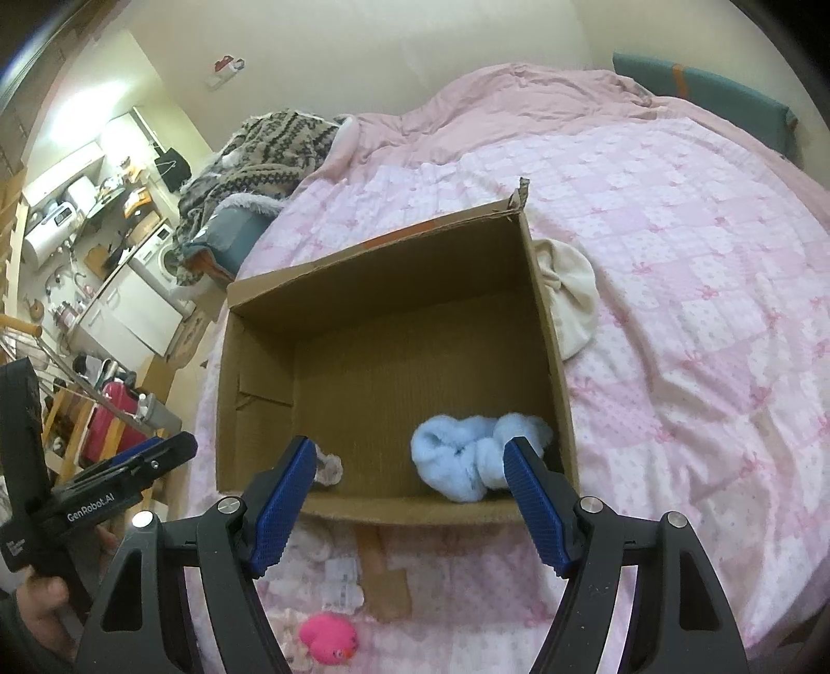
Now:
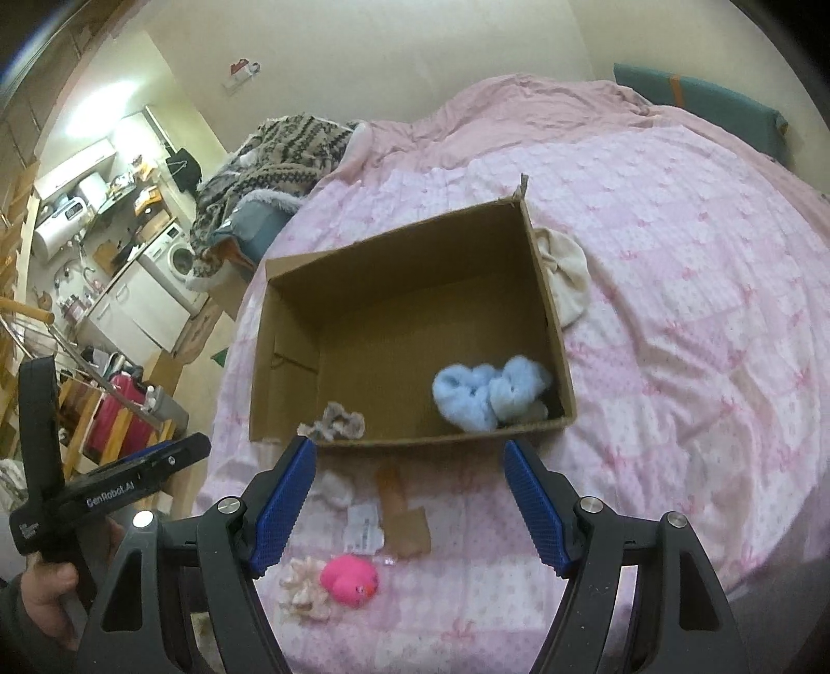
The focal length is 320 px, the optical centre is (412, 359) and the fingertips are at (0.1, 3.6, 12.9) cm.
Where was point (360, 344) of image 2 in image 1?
[336, 376]
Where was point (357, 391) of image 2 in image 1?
[335, 430]
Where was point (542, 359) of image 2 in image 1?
[541, 410]
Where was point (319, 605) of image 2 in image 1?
[301, 658]
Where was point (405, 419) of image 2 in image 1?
[386, 469]
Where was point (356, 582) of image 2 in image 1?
[334, 645]
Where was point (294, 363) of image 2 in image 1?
[264, 399]
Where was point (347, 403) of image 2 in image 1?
[324, 443]
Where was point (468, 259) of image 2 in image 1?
[455, 280]
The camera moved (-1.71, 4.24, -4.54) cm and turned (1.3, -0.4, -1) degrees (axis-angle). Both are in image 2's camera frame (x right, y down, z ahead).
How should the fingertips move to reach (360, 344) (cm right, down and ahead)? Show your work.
Same point in image 1: (336, 376)
Lens distortion: small
Corrected for the turn = (336, 376) rotated by (-1.3, 0.4, 1) degrees = (338, 382)
Shift in y = 382 − 344 = 38 px
Pixels from centre = 382 − 359 = 23 px
Depth = (focal length × move down − pixels from centre × move ahead) / shift = (320 × 4.24 − 23 × (-4.54)) / 38 = (1356.8 − (-104.42)) / 38 = 1461.22 / 38 = 38.5 cm
Right of the camera = (x − centre x) × depth / focal length = (360 − 412) × 38.5 / 320 = -6.3 cm
Down from the camera = (y − centre y) × depth / focal length = (344 − 359) × 38.5 / 320 = -1.8 cm
From the fingertips = (right, down, depth) − fingertips = (-6.3, -1.8, 38.5) − (0.1, 3.6, 12.9) = (-6.4, -5.4, 25.6) cm
Between the fingers? no
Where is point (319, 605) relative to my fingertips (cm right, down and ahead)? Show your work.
Same point in image 1: (301, 658)
Lens distortion: too large to triangulate
Depth ≈ 21.0 cm
Right of the camera ≈ -8.1 cm
Down from the camera ≈ 21.5 cm
From the fingertips = (right, down, depth) − fingertips = (-8.1, 21.5, 21.0) − (0.1, 3.6, 12.9) = (-8.2, 17.9, 8.1) cm
Between the fingers? no
